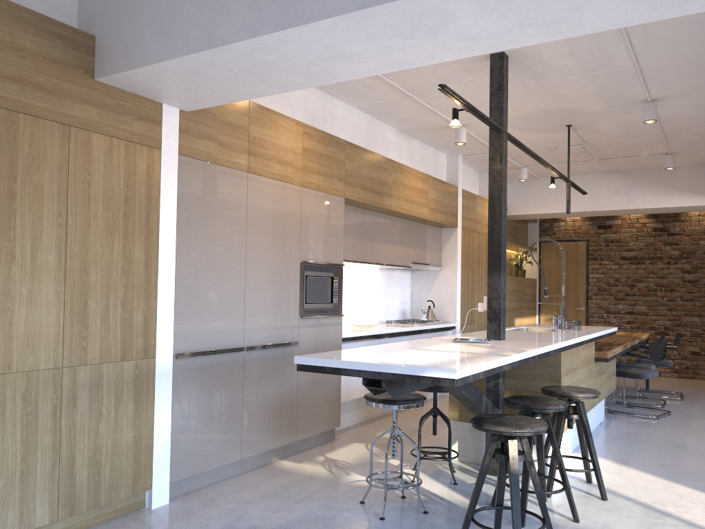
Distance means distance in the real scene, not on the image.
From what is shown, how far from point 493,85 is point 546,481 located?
2674 millimetres

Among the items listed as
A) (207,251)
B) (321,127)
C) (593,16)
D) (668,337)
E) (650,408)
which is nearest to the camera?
(593,16)

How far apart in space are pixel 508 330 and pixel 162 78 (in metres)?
3.70

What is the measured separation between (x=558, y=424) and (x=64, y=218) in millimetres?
3025

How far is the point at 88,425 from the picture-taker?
9.92 feet

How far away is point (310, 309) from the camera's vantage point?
4.64m

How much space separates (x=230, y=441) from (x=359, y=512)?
3.29 feet

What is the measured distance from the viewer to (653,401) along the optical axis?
7.13m

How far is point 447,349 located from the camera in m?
3.37

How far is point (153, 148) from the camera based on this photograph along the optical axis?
3.36m

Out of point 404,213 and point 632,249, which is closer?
point 404,213

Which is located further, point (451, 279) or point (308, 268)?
point (451, 279)

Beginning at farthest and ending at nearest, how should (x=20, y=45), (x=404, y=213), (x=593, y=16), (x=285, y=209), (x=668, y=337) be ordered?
(x=668, y=337), (x=404, y=213), (x=285, y=209), (x=20, y=45), (x=593, y=16)

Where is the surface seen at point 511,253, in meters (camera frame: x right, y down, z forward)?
(2.61, -0.34, 10.04)

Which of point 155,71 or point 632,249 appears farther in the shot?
point 632,249

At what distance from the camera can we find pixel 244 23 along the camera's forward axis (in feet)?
8.33

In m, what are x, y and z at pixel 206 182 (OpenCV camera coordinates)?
(-0.89, -0.56, 3.71)

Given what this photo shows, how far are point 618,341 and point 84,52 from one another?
5.55 metres

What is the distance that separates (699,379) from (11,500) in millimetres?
9204

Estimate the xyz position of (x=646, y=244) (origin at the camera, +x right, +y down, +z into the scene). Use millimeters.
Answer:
(4566, -461, 9470)

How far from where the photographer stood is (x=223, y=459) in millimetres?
3835

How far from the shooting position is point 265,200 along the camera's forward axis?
13.7 feet

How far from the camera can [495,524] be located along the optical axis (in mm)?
3053
